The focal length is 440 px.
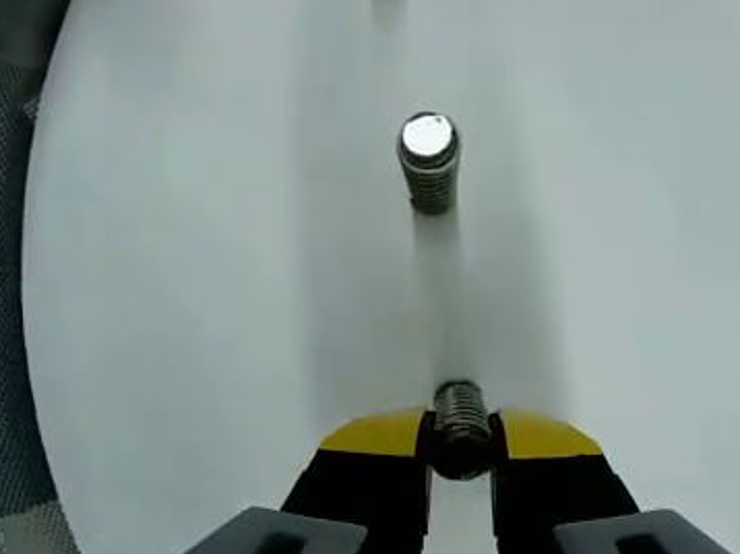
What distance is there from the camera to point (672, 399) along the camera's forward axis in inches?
5.17

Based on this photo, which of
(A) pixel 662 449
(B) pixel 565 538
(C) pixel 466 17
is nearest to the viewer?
(B) pixel 565 538

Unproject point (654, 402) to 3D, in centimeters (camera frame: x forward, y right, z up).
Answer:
(13.3, 10.2, -5.0)

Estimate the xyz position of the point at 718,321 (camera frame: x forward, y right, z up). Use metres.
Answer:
(0.130, 0.132, -0.022)

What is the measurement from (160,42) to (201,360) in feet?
0.493

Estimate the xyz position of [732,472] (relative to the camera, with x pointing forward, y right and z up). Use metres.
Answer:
(0.123, 0.145, -0.091)

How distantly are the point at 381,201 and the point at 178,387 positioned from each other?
110 millimetres

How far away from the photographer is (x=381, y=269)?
152 millimetres

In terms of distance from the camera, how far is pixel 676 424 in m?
0.130

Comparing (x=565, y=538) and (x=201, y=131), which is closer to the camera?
(x=565, y=538)

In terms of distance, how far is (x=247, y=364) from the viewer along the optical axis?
158mm

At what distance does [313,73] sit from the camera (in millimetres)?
161

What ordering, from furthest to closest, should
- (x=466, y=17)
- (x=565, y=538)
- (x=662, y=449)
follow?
(x=466, y=17) > (x=662, y=449) > (x=565, y=538)

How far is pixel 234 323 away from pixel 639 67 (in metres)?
0.192

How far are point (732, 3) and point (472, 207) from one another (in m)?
0.185

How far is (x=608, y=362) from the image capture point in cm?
13.7

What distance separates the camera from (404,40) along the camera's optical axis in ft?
0.512

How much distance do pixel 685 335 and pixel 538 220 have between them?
0.074 metres

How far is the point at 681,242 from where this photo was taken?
0.134m

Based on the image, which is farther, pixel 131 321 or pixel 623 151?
pixel 131 321

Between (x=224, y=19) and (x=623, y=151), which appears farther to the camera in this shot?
(x=224, y=19)

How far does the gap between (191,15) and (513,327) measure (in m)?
0.203

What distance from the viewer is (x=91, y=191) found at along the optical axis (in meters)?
0.177
